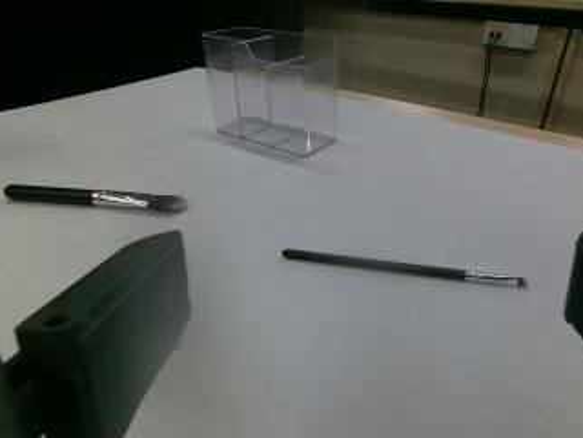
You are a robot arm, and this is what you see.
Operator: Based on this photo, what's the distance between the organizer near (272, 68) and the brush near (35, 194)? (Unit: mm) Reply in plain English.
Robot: The distance separating the organizer near (272, 68) and the brush near (35, 194) is roughly 215 millimetres.
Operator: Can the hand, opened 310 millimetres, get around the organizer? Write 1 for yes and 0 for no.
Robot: 1
